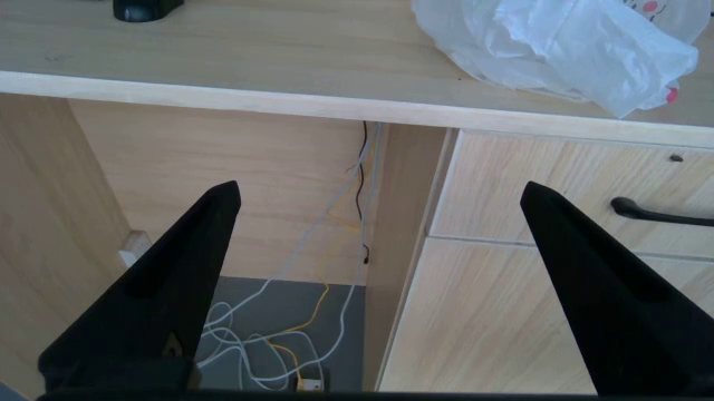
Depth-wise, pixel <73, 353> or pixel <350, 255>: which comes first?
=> pixel <73, 353>
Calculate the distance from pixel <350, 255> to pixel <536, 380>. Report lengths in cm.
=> approximately 64.8 cm
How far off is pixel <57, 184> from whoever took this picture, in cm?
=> approximately 82.7 cm
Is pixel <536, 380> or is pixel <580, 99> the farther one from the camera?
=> pixel <536, 380>
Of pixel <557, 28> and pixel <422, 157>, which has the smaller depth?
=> pixel <557, 28>
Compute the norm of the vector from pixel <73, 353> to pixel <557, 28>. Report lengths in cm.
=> approximately 29.1 cm
